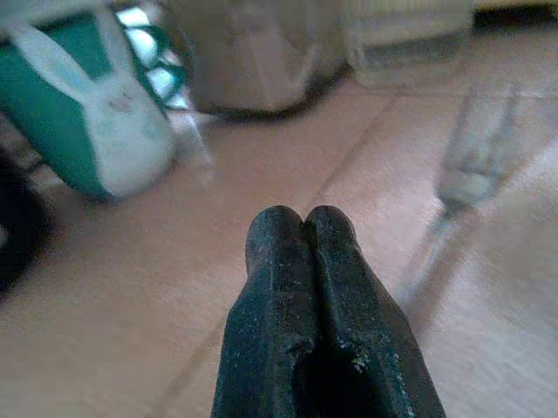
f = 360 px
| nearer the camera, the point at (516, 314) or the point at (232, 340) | The point at (232, 340). |
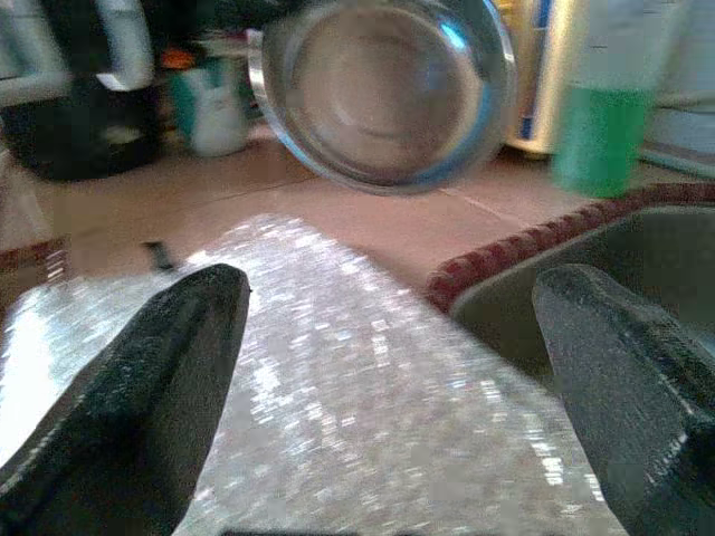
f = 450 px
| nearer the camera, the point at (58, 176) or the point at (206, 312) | The point at (206, 312). |
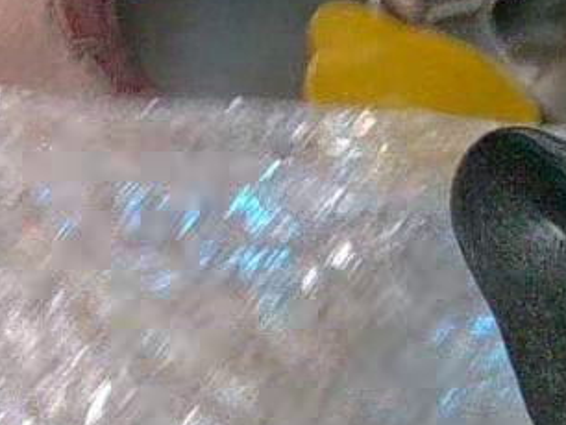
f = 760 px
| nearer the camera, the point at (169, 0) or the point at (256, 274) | The point at (256, 274). |
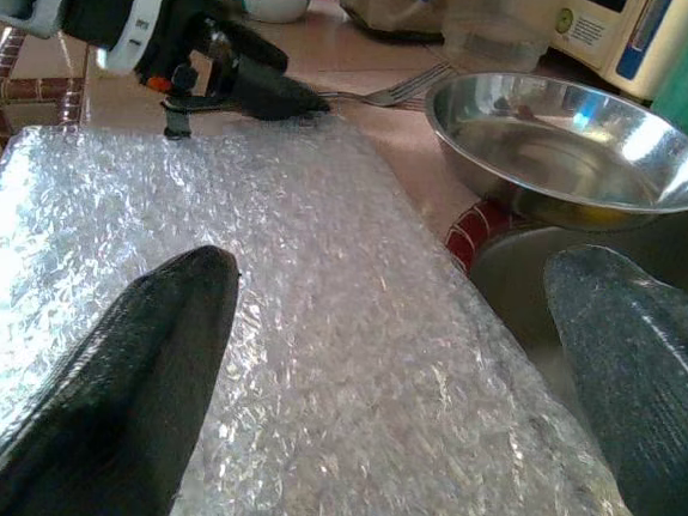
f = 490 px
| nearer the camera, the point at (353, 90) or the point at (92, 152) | The point at (92, 152). |
